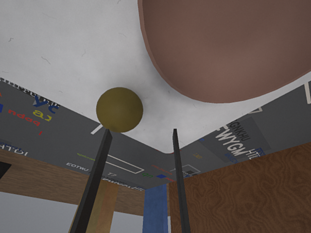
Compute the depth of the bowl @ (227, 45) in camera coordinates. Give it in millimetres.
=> About 132 millimetres
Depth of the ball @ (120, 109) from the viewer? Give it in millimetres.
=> About 136 millimetres
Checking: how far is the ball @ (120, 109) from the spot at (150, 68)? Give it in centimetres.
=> About 6.2 centimetres
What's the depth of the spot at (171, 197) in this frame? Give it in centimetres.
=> About 61.4 centimetres
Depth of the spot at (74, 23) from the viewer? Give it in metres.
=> About 0.124 metres
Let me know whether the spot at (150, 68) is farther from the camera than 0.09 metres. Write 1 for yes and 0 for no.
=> 1
